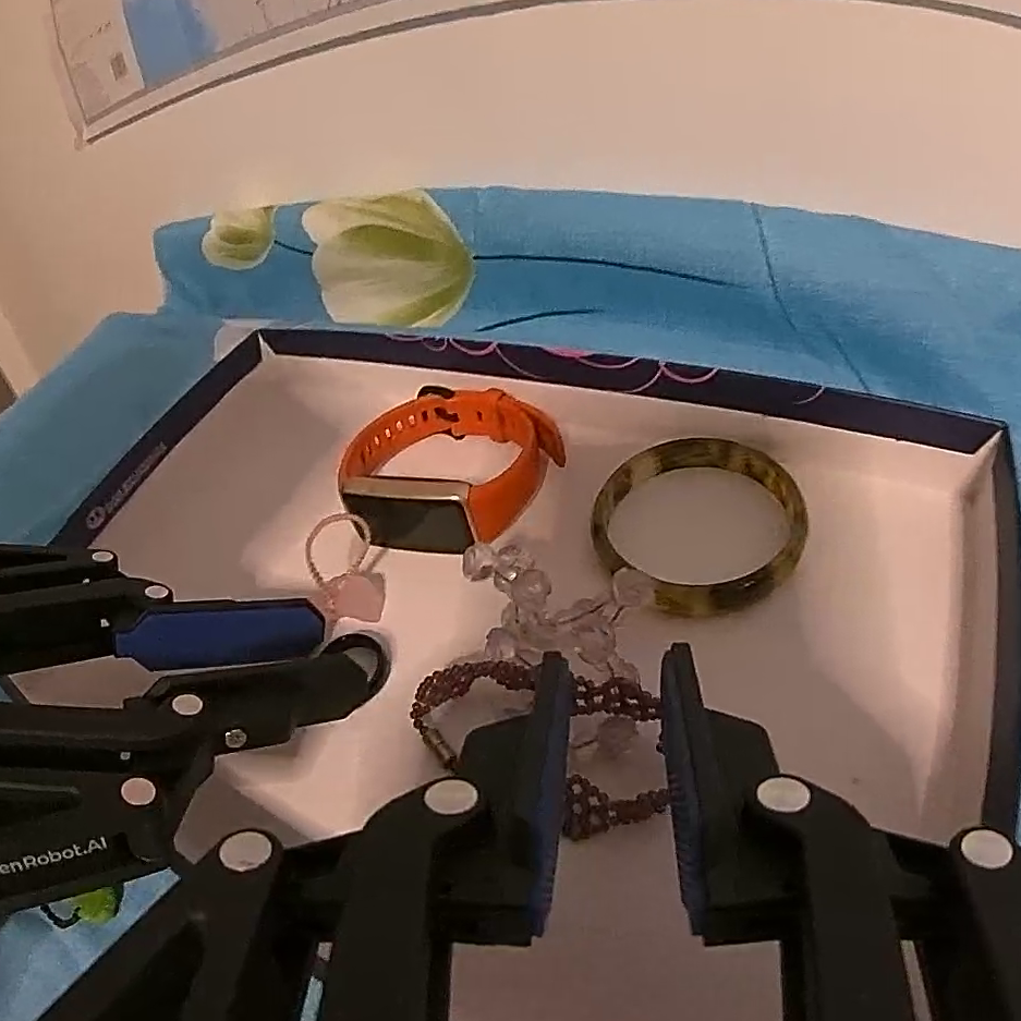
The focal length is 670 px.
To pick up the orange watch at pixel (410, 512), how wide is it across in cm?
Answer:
6.6
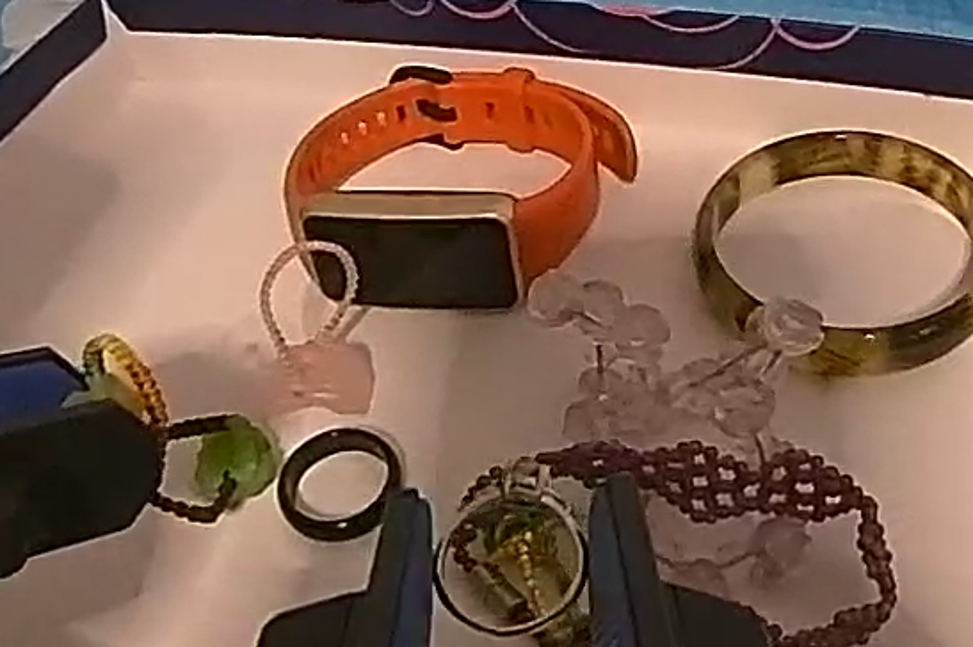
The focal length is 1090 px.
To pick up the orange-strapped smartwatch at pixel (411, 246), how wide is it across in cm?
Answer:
6.7
